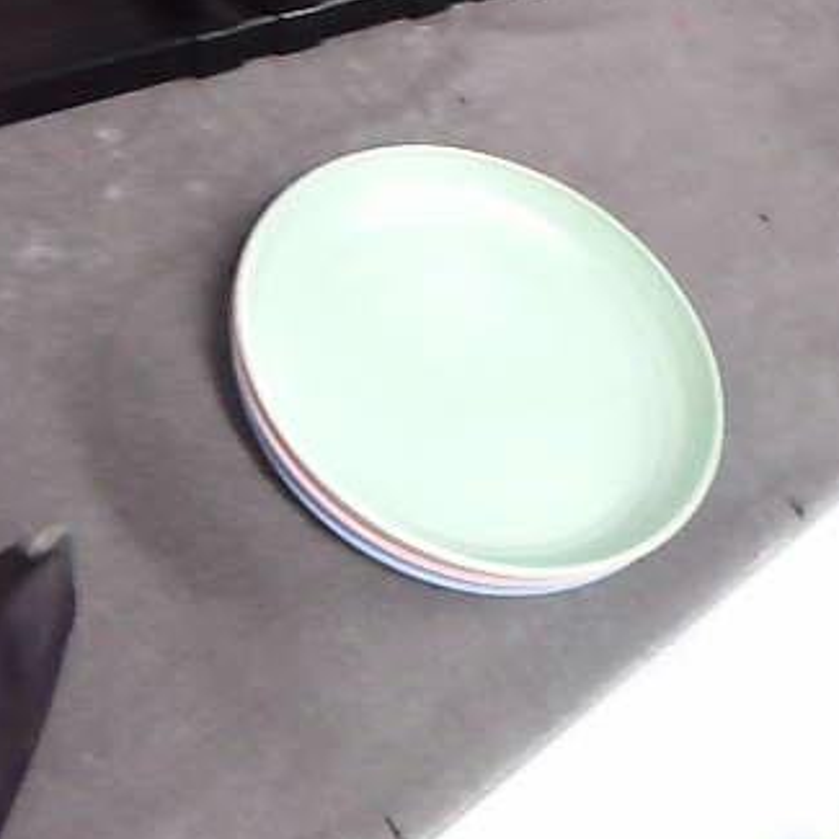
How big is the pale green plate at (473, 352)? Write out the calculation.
True size ≈ 20.5 cm
Edge pixels: (257, 228), (702, 495)
Size in pixels = √((702 − 257)² + (495 − 228)²) = 519 px
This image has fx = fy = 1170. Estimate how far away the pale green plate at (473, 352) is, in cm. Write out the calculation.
Distance from the camera = focal length × true size ÷ size in pixels = 1170 × 20.5 ÷ 519 = 46.2 cm
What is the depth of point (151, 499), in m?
0.424
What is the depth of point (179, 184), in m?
0.502
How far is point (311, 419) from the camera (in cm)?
44.7
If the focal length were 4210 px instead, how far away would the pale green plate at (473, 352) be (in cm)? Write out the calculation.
Distance from the camera = focal length × true size ÷ size in pixels = 4210 × 20.5 ÷ 519 = 166.3 cm
